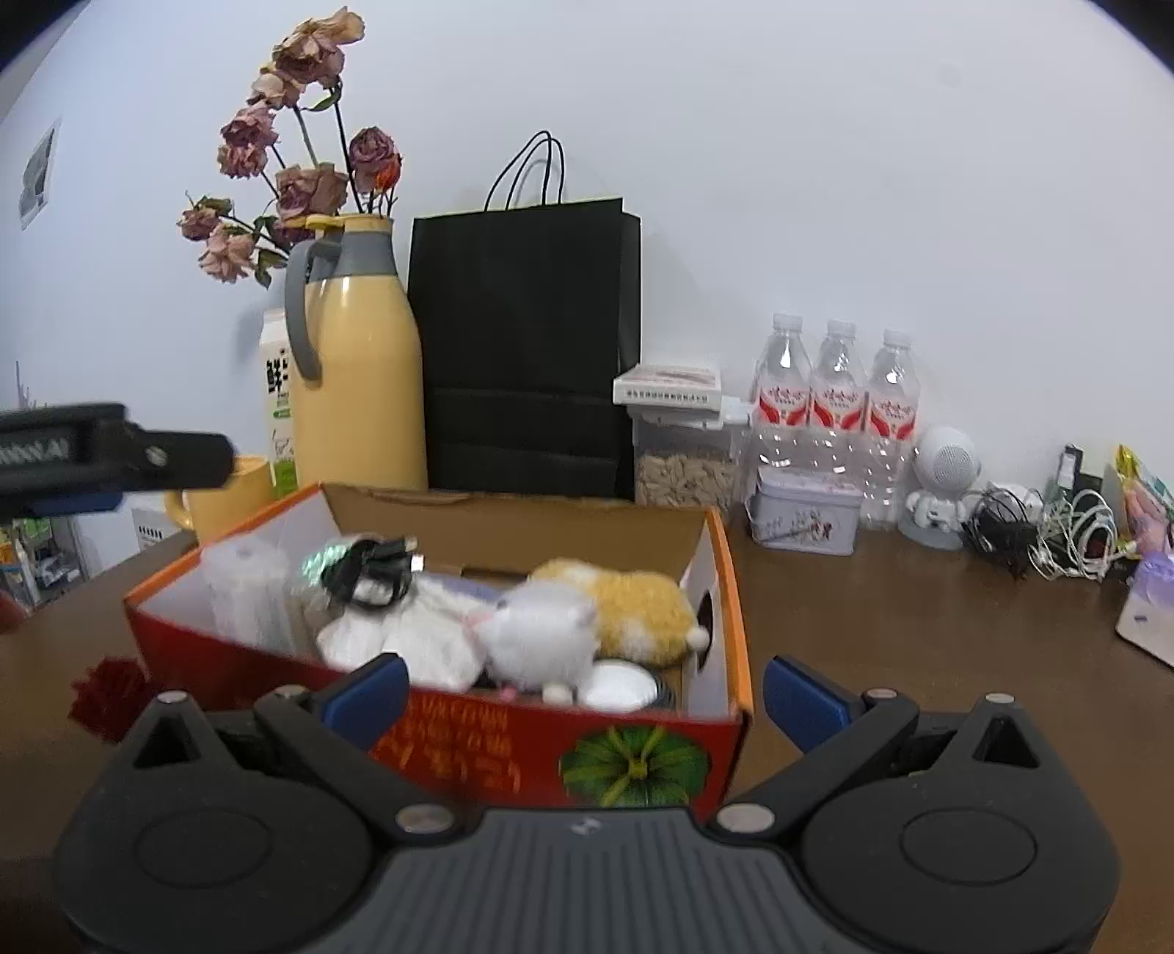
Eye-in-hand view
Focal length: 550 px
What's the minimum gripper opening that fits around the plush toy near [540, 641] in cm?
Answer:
My estimate is 5.7 cm.
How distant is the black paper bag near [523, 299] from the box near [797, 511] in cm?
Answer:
About 34.2 cm apart.
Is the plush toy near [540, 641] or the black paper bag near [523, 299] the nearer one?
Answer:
the plush toy
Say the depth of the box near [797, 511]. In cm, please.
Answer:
49.1 cm or so.
